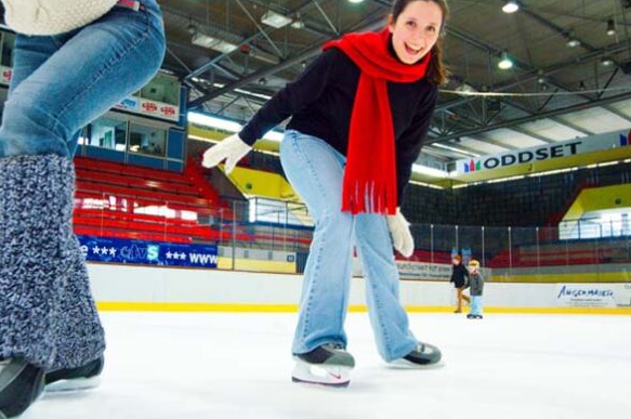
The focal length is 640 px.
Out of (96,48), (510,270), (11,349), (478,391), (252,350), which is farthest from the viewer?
(510,270)

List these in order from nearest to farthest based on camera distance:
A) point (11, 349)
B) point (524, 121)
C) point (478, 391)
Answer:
point (11, 349) < point (478, 391) < point (524, 121)

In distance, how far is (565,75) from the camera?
1675 cm

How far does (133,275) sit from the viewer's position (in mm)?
9319

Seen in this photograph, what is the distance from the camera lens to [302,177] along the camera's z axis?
1.99 meters

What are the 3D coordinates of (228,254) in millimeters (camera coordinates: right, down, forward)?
(-1419, 743, 10459)

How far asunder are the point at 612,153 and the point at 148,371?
2062 centimetres

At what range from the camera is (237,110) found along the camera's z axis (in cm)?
2052

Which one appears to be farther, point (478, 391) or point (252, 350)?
point (252, 350)

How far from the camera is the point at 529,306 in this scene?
13.2m

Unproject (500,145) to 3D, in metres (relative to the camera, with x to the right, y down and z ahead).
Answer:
(7.10, -2.46, 24.60)

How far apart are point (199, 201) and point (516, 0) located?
8.33 metres

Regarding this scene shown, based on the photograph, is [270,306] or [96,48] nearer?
[96,48]

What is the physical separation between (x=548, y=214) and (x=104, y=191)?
1597cm

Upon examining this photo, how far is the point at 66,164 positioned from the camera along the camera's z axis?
3.66 ft

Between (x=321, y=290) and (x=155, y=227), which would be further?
(x=155, y=227)

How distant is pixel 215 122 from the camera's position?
66.6ft

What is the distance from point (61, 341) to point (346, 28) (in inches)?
505

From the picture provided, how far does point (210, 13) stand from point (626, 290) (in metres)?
10.1

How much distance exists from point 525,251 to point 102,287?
8.55 meters

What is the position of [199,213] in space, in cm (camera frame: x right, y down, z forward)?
(-190, 7, 1046)

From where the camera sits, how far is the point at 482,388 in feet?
5.61

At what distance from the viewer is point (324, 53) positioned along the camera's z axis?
6.40ft
